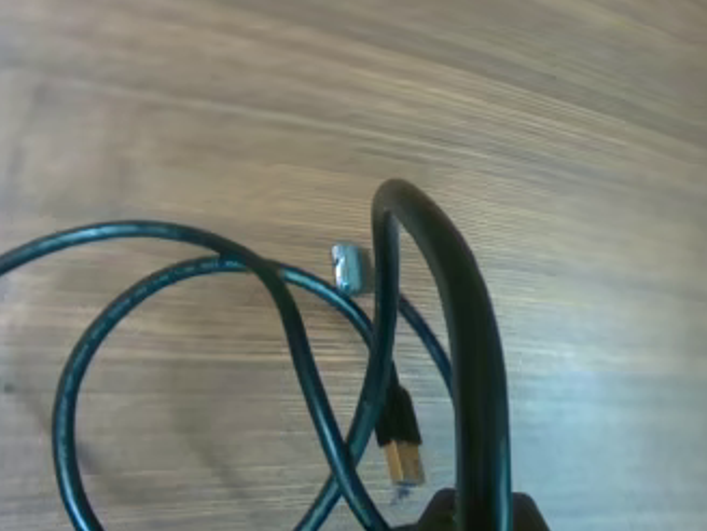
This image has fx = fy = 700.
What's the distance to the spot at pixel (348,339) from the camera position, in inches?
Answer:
about 13.0 inches
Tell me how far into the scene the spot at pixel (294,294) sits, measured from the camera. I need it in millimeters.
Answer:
about 324 millimeters
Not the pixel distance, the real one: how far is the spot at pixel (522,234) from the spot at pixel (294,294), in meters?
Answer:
about 0.129 meters
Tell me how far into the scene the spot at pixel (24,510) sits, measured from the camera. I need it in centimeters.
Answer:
about 28.2 centimeters
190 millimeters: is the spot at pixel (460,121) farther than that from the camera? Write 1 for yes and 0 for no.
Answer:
1
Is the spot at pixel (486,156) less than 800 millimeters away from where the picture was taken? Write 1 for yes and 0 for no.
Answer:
1
